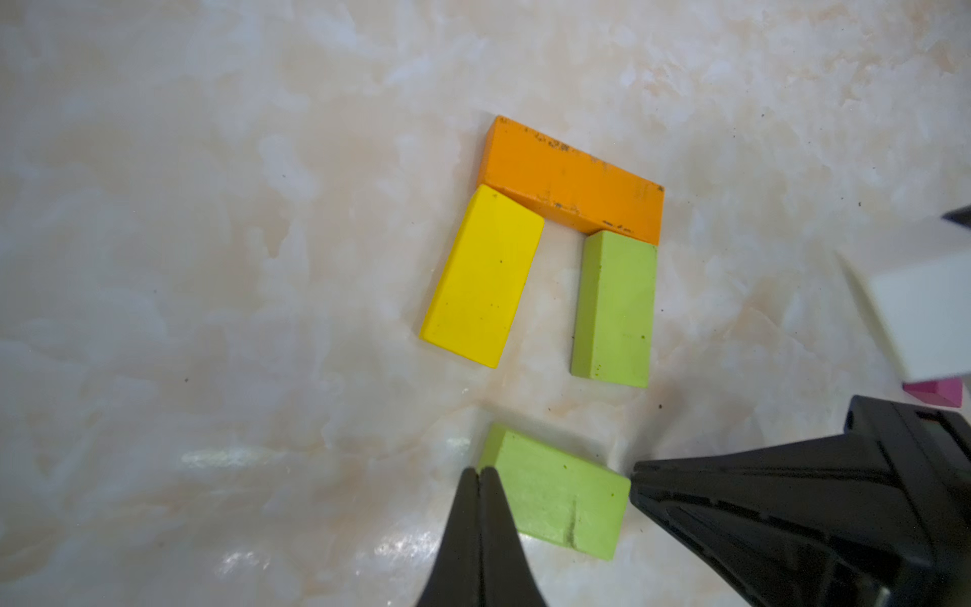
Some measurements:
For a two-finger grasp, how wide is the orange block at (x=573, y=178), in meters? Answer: About 0.030 meters.
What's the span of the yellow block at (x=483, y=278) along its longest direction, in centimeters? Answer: About 6.0 centimeters.
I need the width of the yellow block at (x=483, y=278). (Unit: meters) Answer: About 0.031 meters.
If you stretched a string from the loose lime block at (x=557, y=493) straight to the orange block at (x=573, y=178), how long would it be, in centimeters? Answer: About 11.7 centimeters.
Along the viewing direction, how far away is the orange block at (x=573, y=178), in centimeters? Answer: About 14.4 centimeters.
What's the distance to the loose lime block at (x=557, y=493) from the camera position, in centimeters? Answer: About 12.7 centimeters.
